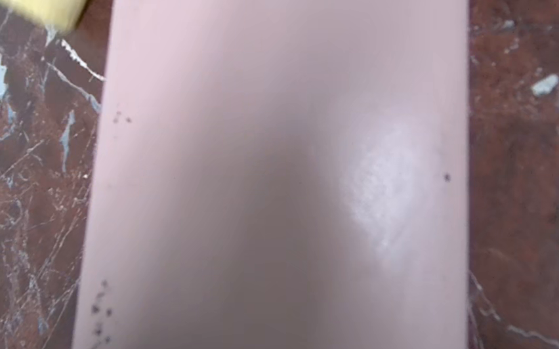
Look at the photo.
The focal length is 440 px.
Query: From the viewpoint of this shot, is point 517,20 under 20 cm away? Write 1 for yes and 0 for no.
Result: 1
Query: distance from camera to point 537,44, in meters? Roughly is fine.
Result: I'd say 0.10 m.
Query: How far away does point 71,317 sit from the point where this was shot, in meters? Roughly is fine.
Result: About 0.16 m from the camera.
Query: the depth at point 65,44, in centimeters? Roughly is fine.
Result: Roughly 17 cm from the viewpoint.
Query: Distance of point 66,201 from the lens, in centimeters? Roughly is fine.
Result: Looks like 16 cm.
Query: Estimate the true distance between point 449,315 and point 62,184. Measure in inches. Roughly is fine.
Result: 6 in
